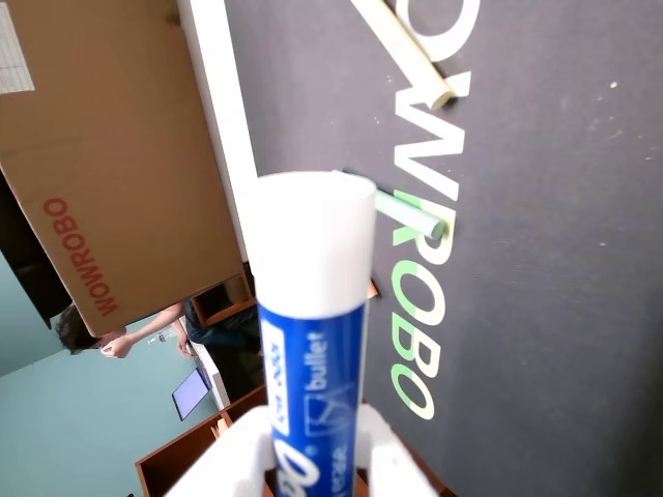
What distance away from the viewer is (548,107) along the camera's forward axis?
110 millimetres

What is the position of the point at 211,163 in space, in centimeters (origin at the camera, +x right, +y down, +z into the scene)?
(-13.9, -10.7, 42.5)

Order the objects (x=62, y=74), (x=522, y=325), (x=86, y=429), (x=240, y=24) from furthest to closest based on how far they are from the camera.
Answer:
(x=86, y=429), (x=62, y=74), (x=240, y=24), (x=522, y=325)

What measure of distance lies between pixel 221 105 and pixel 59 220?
0.213 metres

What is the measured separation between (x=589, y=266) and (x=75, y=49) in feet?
1.357

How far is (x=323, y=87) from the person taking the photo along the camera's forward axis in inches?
7.59

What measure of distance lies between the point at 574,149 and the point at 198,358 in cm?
150.9

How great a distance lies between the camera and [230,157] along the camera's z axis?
344 millimetres

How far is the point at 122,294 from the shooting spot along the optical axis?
1.440 feet

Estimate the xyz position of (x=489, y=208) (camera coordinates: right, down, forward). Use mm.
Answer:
(61, -17, 138)

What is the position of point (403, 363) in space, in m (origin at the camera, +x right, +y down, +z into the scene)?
(0.047, 0.070, 0.227)

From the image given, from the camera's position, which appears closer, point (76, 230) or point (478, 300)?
point (478, 300)

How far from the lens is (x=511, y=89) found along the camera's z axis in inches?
4.59

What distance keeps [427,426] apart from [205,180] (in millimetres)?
351

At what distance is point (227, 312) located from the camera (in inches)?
48.86

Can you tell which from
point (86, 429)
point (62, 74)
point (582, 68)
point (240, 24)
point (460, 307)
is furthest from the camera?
point (86, 429)

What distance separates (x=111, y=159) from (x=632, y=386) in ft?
1.426

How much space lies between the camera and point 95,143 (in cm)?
35.7

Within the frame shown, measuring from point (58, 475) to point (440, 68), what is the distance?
214.3cm

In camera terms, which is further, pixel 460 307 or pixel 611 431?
pixel 460 307

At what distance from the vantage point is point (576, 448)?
14.5 cm

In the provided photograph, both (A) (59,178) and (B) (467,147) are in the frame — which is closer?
(B) (467,147)

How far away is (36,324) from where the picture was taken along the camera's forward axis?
1833 mm
